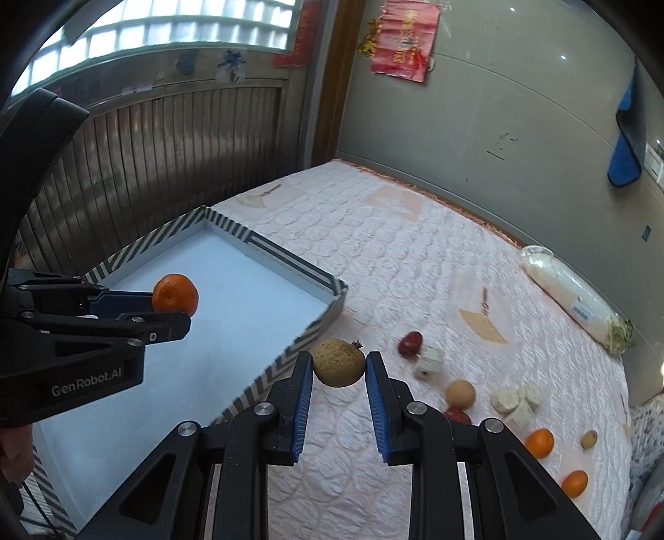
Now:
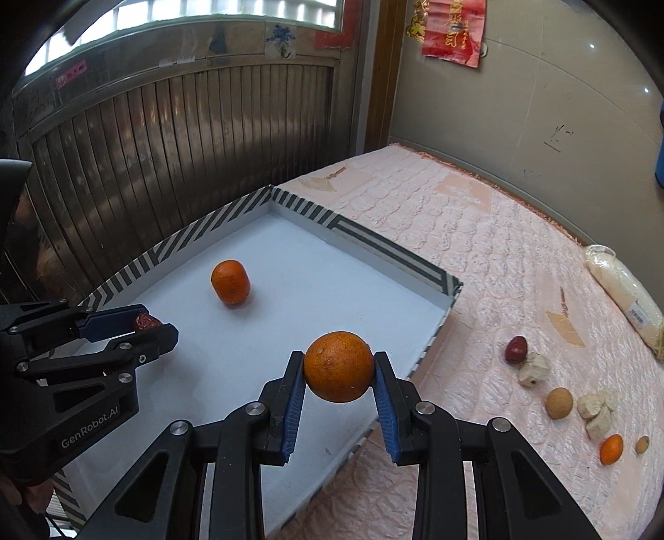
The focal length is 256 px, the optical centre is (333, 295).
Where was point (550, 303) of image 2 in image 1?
[466, 302]
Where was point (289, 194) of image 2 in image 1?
[216, 213]
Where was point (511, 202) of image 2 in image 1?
[445, 210]
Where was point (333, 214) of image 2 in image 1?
[247, 230]
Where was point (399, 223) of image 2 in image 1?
[315, 234]
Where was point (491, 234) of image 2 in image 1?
[410, 240]
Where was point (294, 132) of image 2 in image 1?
[241, 151]
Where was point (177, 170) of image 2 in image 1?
[134, 189]
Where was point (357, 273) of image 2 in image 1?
[265, 278]
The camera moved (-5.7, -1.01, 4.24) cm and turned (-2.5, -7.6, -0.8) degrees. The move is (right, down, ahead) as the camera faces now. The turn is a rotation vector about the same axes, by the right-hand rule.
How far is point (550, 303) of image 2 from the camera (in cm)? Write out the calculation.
Same point in image 1: (466, 302)
Lens distortion: too large to triangulate
Depth ~ 22.9 cm
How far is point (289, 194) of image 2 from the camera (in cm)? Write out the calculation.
Same point in image 1: (216, 213)
Lens distortion: too large to triangulate
Depth ~ 24.9 cm
